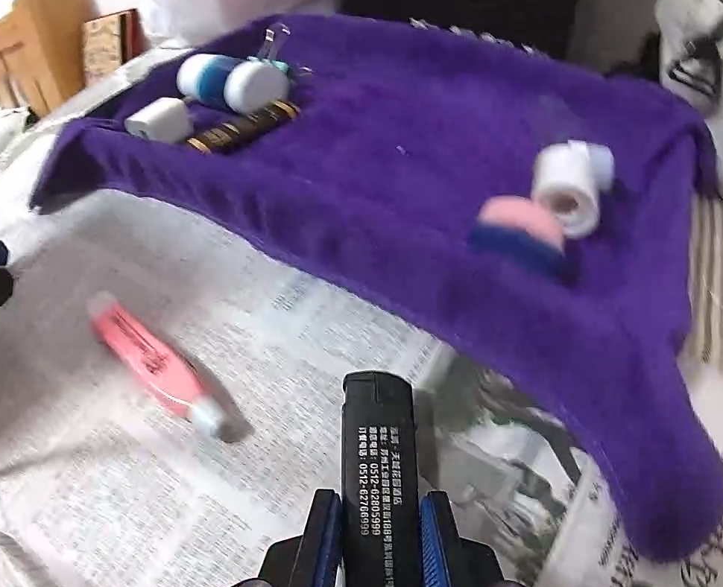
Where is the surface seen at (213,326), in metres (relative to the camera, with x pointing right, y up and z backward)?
(-0.056, -0.011, -0.168)

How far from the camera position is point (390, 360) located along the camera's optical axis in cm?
15.3

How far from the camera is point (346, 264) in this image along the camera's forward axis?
6.42 inches

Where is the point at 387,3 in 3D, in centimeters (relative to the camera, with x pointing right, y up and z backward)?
(1.9, 26.5, -35.4)

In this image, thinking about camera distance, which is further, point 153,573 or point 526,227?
point 526,227

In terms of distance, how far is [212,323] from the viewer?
0.168 metres

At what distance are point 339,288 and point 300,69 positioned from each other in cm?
22.7

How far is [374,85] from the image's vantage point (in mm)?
291

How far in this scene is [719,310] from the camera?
167 millimetres

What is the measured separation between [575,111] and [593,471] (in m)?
0.222

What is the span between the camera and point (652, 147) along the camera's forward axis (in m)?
0.211

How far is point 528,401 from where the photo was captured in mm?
140

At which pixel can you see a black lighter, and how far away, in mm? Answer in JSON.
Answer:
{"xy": [376, 506], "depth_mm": 110}

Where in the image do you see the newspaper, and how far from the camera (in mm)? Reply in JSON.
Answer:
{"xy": [89, 521], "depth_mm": 116}

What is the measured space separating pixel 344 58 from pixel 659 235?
10.24 inches

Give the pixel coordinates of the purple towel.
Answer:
(371,194)

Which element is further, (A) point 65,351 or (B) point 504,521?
(A) point 65,351

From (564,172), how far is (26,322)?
0.819 feet

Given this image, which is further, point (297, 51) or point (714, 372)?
point (297, 51)

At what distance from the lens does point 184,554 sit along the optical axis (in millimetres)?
110
